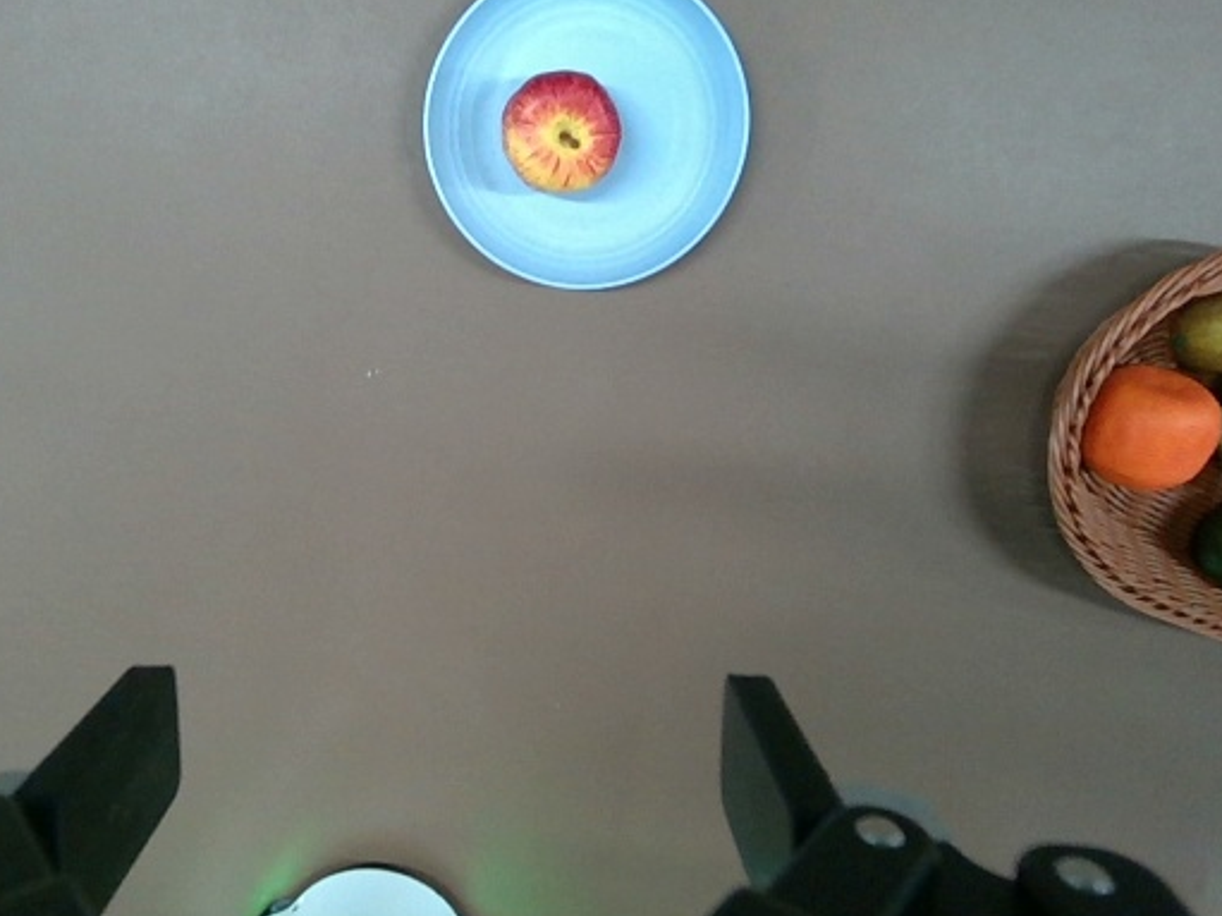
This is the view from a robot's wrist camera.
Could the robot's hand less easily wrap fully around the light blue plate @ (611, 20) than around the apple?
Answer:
yes
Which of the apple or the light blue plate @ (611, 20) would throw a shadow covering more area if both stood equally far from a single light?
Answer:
the light blue plate
